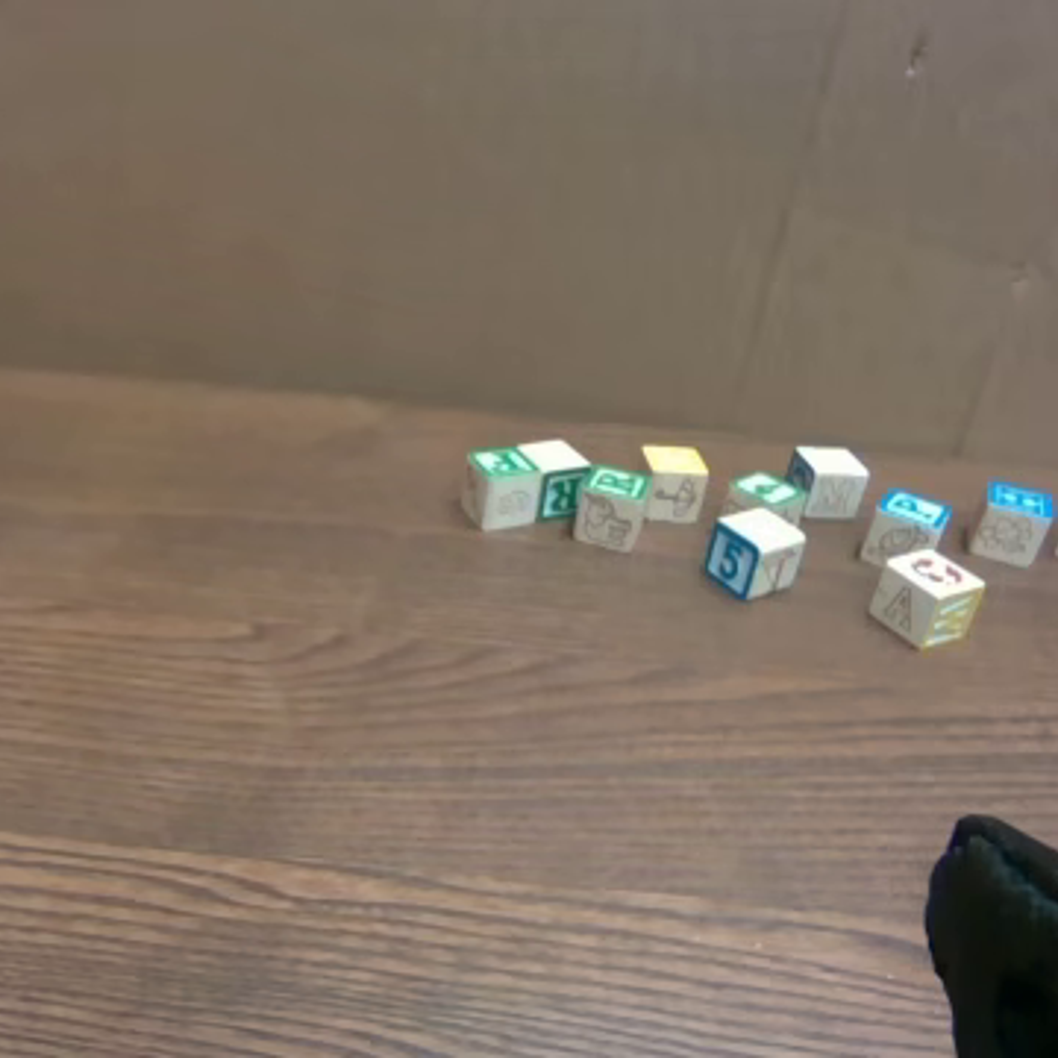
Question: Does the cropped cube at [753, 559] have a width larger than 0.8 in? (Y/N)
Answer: Y

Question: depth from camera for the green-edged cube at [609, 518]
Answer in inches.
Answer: 18.6

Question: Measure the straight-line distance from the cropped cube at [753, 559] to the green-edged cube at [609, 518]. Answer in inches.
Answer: 2.8

